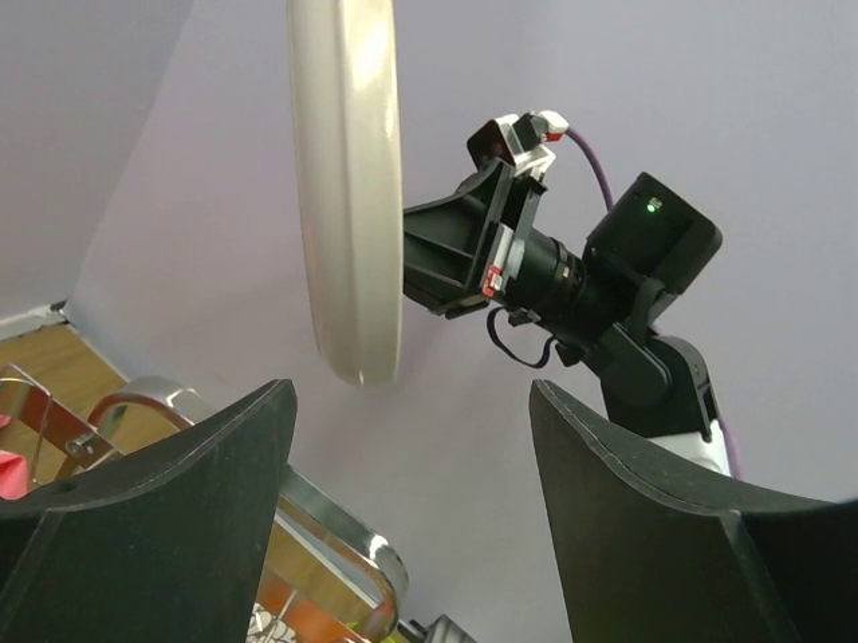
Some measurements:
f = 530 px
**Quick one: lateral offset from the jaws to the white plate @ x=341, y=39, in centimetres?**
Left: 1.7 cm

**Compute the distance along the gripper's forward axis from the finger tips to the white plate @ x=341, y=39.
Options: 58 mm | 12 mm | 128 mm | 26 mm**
58 mm

